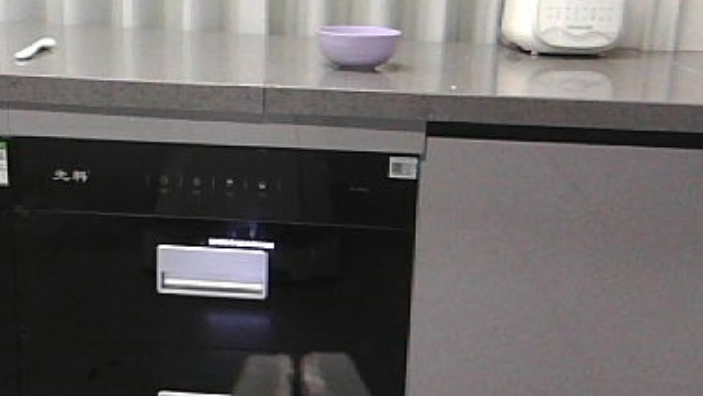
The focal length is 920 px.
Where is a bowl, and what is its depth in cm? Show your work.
Location: (347, 43)
Edges: (319, 46), (396, 46)
Apparent size = 396 - 319 = 77 px
Physical size ≈ 11.5 cm
Distance = focal length × physical size / apparent size = 920 × 11.5 / 77 = 137.4 cm
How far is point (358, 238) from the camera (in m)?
1.315
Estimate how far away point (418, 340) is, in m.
1.352
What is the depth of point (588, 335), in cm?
132.9
